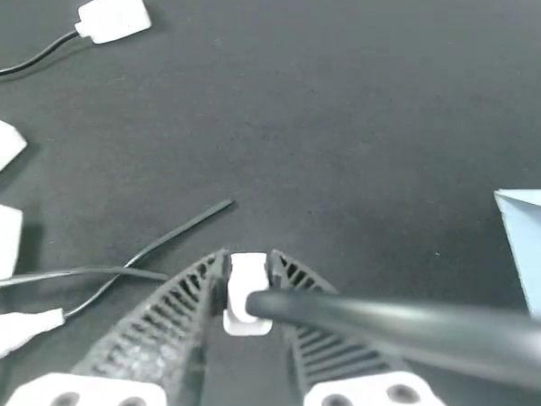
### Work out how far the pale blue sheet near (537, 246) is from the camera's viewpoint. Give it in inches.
9.9 inches

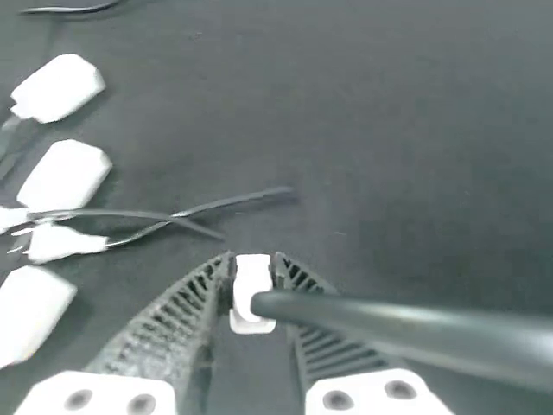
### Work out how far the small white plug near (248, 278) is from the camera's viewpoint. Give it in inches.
4.7 inches

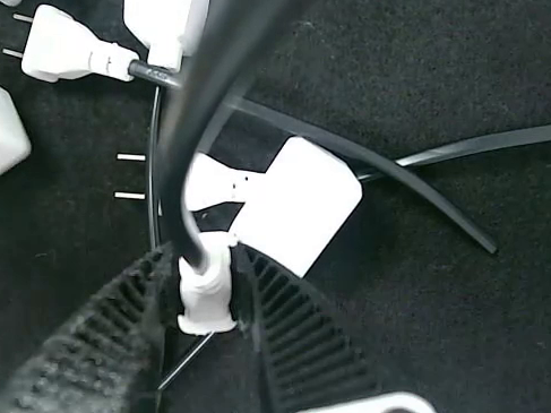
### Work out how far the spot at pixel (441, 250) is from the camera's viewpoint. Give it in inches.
6.4 inches

